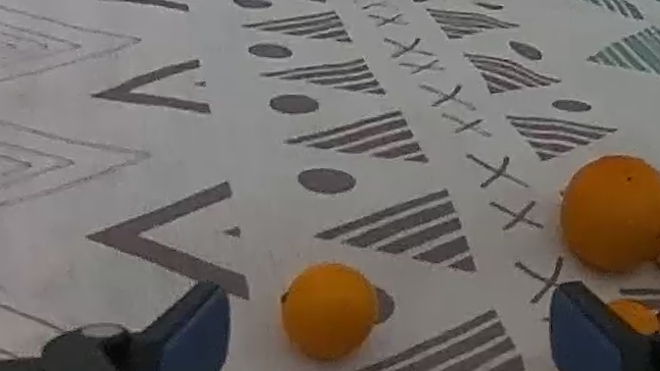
Does a rightward nudge carry the bigger orange located at x=617, y=214 away from the centre or toward the centre of the image? away from the centre
If I want to set a napkin beside the small orange located at x=328, y=311 on the side facing the bigger orange located at x=617, y=214, which side of the small orange located at x=328, y=311 is that in the image, right or left? right
